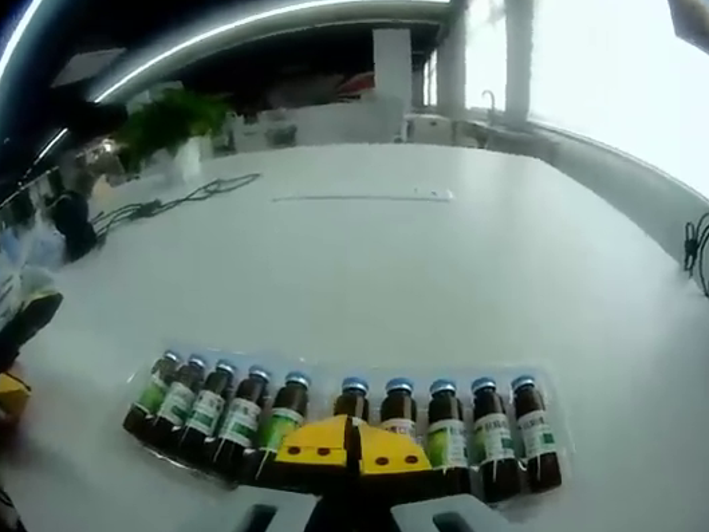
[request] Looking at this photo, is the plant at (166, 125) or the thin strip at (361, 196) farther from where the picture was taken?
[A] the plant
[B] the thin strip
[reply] A
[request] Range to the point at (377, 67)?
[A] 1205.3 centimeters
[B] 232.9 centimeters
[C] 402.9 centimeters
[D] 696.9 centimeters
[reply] C
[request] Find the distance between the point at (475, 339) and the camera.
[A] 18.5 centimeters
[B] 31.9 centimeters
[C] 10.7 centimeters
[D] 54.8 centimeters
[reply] A
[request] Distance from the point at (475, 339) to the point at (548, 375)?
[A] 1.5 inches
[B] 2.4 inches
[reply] B
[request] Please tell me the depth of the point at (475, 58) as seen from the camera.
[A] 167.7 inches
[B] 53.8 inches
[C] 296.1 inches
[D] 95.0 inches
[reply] D
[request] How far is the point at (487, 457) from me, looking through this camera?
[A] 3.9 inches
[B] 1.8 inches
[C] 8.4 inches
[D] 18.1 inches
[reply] A
